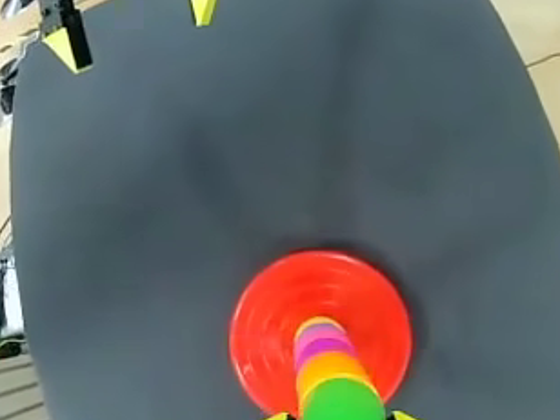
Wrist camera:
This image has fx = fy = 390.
[request] I'd like the distance from the camera to the surface at (271, 257). Tell me briefly.
[reply] Measured from the camera, the surface at (271, 257) is 371 millimeters away.
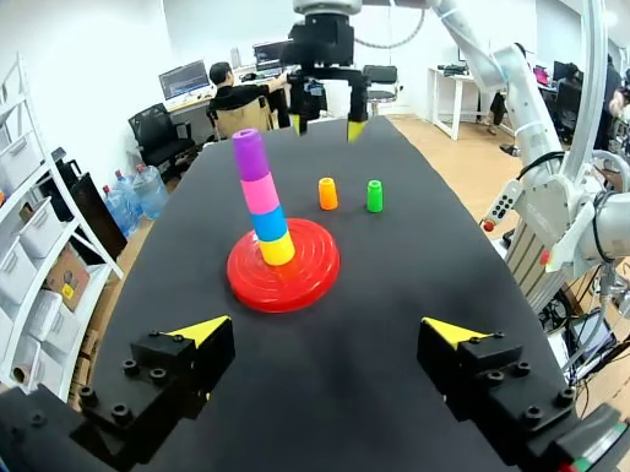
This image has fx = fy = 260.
[request] I'd like the distance from the camera to the orange cylinder located at (327, 191). Tell me briefly.
[reply] Measured from the camera, the orange cylinder located at (327, 191) is 463 millimeters away.
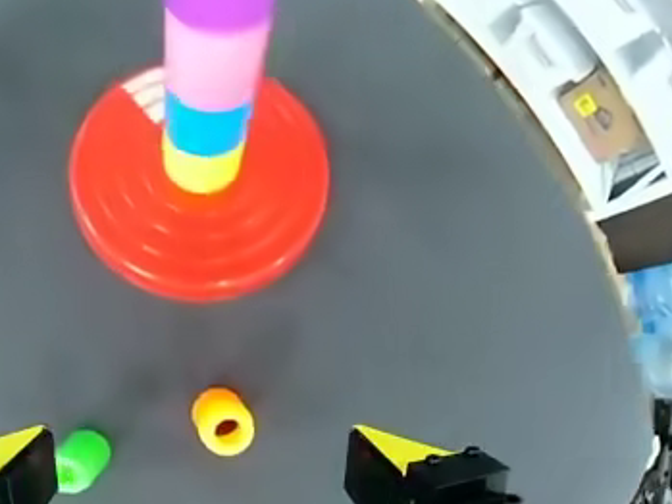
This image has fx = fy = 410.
[request] I'd like the distance from the camera to the orange cylinder located at (222, 420). Tell me briefly.
[reply] Measured from the camera, the orange cylinder located at (222, 420) is 192 millimeters away.
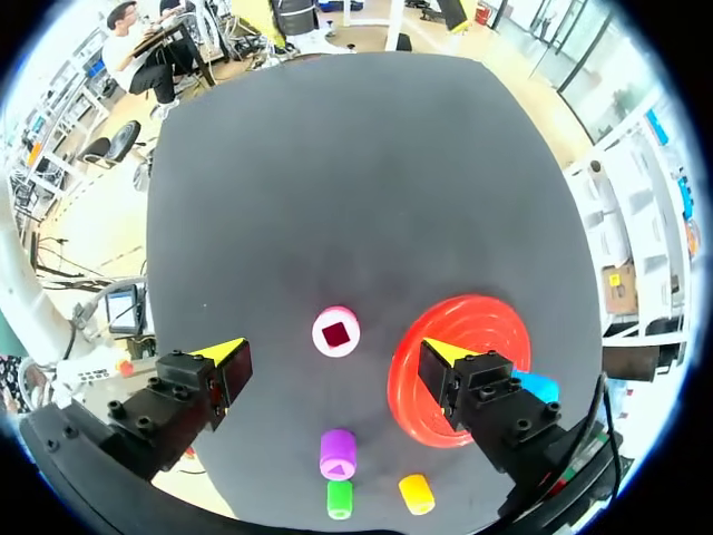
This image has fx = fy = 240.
[request] I'd like the distance from the camera to the purple cylinder located at (339, 453). Tell me briefly.
[reply] Measured from the camera, the purple cylinder located at (339, 453) is 154 millimeters away.
